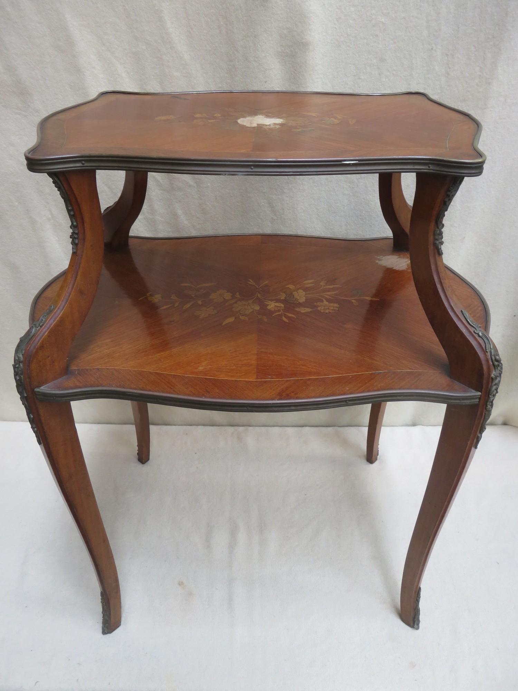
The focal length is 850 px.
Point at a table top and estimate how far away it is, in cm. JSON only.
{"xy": [260, 132], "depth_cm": 127.1}
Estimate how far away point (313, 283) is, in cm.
149.3
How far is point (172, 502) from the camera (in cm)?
181.0
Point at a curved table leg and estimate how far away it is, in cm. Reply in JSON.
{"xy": [51, 364], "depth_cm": 125.0}
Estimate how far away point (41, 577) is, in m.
1.629
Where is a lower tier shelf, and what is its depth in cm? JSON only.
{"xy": [259, 324], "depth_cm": 137.7}
